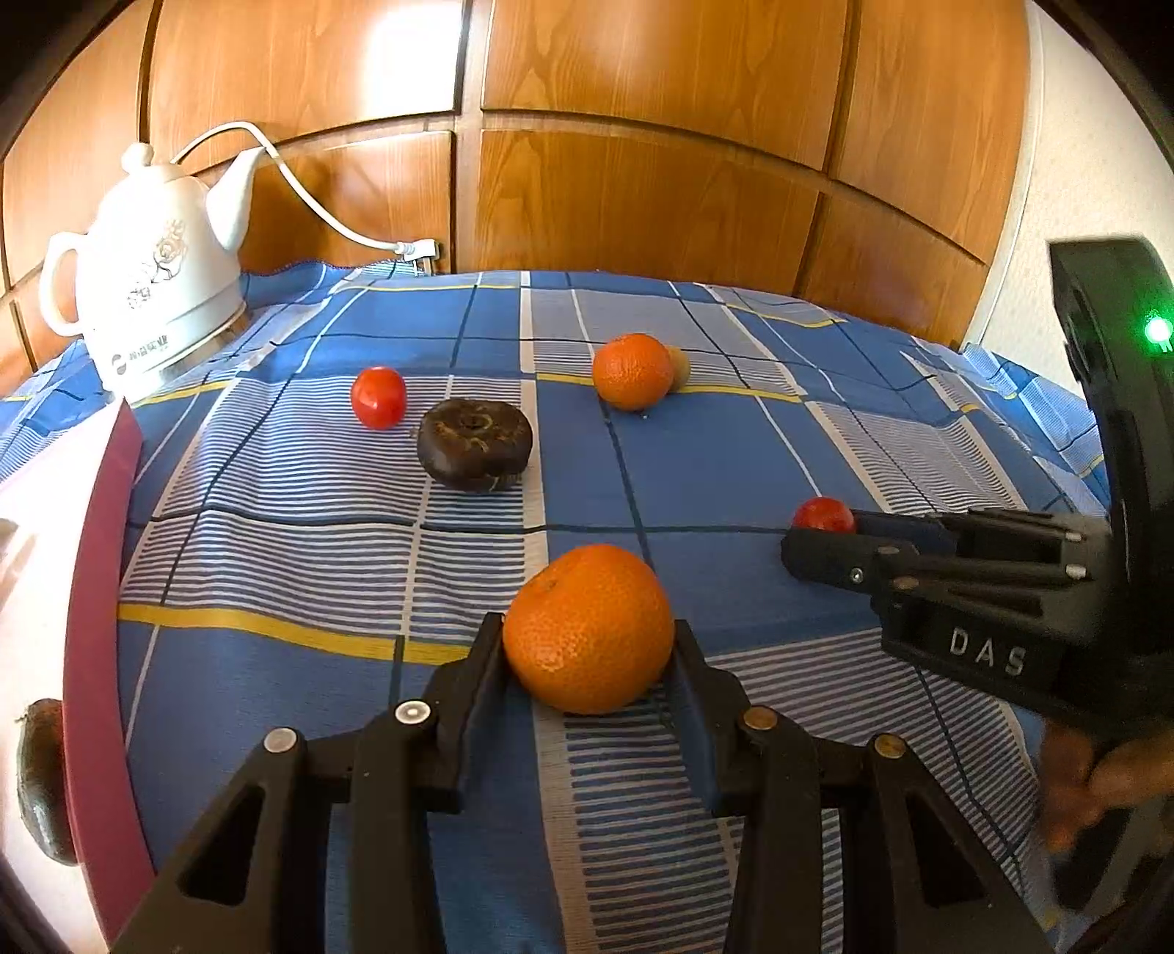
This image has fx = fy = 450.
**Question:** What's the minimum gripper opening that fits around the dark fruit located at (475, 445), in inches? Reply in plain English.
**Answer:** About 1.6 inches, judging by the image.

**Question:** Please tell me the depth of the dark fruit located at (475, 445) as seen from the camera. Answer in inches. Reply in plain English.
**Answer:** Somewhere near 5.8 inches.

